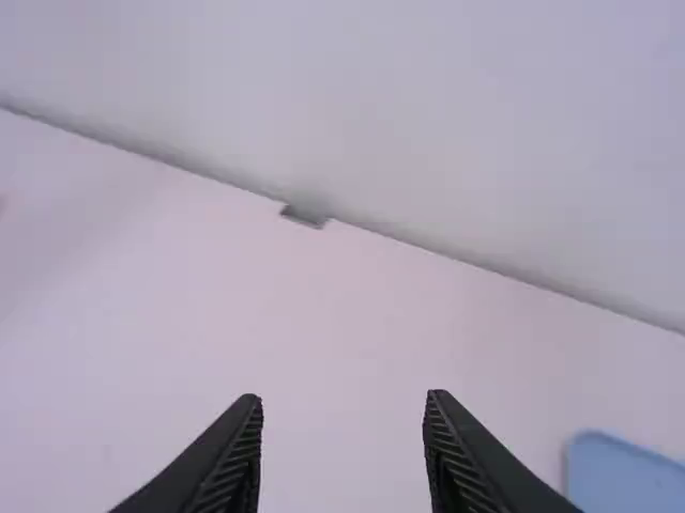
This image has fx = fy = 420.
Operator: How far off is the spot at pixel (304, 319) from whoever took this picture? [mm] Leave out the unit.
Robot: 472
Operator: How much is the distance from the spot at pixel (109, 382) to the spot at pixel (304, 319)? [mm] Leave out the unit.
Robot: 200
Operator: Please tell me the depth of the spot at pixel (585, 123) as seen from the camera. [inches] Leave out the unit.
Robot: 17
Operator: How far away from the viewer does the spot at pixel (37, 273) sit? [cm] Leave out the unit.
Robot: 47
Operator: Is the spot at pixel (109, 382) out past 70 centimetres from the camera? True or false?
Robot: False
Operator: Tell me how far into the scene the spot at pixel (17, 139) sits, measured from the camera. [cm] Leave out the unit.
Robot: 65
